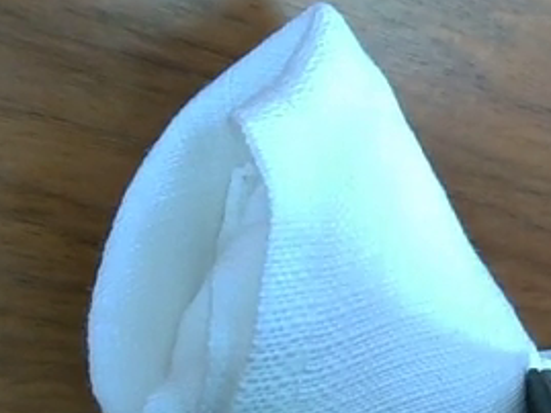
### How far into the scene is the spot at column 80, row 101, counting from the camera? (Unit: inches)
5.0 inches

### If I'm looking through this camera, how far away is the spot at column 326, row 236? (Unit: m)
0.103 metres

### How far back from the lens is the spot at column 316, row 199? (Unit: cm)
10.3 centimetres

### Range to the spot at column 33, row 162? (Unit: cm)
12.8 centimetres

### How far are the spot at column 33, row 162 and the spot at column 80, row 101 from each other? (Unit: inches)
0.5 inches

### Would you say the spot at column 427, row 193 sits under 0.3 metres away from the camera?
Yes

